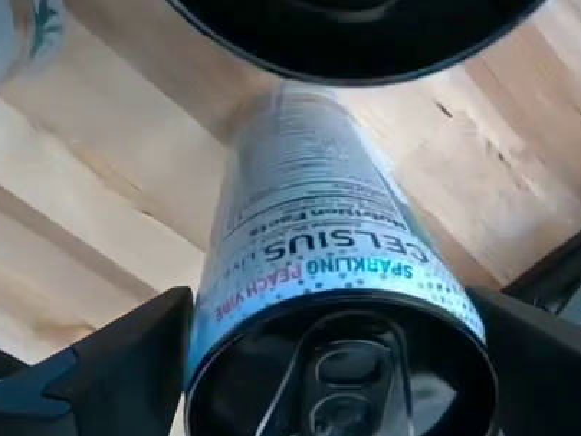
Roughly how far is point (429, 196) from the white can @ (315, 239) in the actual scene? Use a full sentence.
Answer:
Measured point to point, point (429, 196) and the white can @ (315, 239) are 6.3 in apart.
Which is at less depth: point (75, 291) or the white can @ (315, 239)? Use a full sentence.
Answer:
Of the two, point (75, 291) and the white can @ (315, 239), the one nearest the camera is the white can @ (315, 239).
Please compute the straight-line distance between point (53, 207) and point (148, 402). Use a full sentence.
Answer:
A string stretched from point (53, 207) to point (148, 402) would measure 7.0 in.
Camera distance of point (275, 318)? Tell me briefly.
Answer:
The depth of point (275, 318) is 3.1 in.
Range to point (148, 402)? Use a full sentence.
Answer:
From the look of it, point (148, 402) is 3.1 in from the camera.
